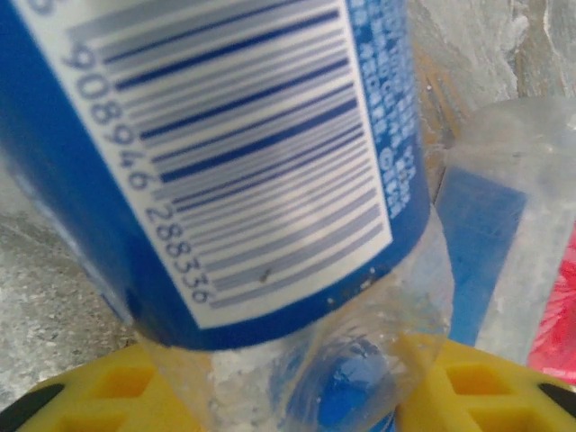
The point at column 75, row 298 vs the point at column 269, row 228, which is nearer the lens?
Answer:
The point at column 269, row 228.
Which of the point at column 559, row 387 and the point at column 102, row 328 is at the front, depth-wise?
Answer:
The point at column 559, row 387.
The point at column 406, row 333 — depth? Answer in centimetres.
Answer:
6.2 centimeters.
